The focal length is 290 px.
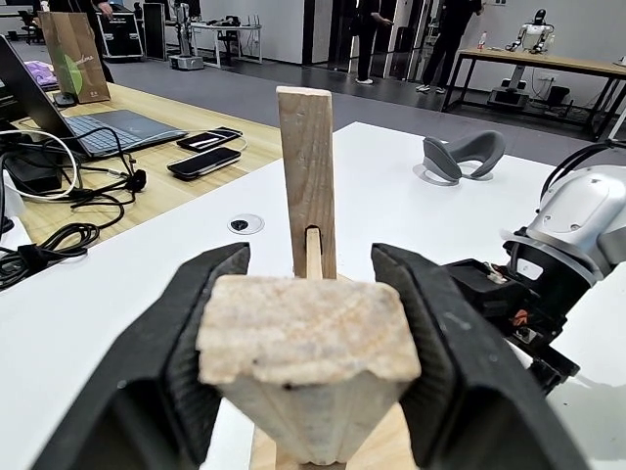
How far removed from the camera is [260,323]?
0.060m

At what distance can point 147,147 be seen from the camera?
28.35 inches

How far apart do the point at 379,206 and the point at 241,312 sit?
0.509 m

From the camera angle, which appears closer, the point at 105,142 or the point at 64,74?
the point at 105,142

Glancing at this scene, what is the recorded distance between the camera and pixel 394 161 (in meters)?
0.722

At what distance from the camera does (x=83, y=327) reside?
305 mm

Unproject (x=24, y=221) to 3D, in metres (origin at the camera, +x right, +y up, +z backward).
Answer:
(-0.445, 0.031, -0.459)

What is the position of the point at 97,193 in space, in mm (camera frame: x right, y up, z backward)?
(-376, 86, -525)

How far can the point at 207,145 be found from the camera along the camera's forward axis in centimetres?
72.7

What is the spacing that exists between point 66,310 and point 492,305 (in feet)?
1.325

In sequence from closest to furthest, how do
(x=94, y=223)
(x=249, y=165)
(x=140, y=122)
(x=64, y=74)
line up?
(x=94, y=223) → (x=249, y=165) → (x=140, y=122) → (x=64, y=74)

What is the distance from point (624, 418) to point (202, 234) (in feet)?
1.677

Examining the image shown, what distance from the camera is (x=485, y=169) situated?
614mm

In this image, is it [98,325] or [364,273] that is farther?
[364,273]

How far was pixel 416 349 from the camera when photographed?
6.3cm

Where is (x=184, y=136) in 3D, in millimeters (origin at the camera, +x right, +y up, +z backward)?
(-339, 283, -798)

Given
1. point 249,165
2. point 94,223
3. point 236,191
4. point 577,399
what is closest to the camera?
point 577,399

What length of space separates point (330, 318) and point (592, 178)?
0.895 feet

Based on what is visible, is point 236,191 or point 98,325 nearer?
point 98,325

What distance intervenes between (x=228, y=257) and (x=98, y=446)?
47mm

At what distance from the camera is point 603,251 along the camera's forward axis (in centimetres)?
21.3

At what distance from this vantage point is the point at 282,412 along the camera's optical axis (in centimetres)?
6.5

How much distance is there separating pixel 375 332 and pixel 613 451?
13.25 inches
